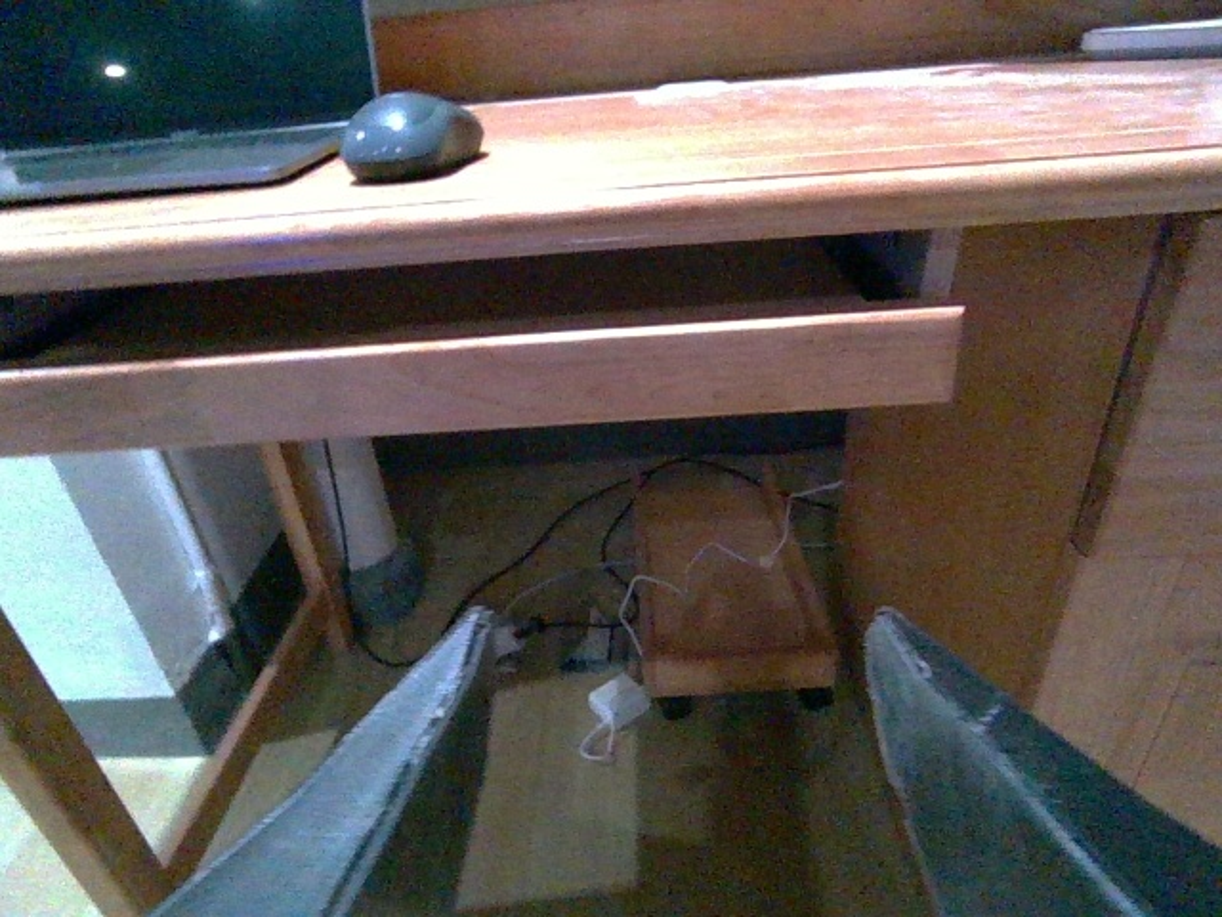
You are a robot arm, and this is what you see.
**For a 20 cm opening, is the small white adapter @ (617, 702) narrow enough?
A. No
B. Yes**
B

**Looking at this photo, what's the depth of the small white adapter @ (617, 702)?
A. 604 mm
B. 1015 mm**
B

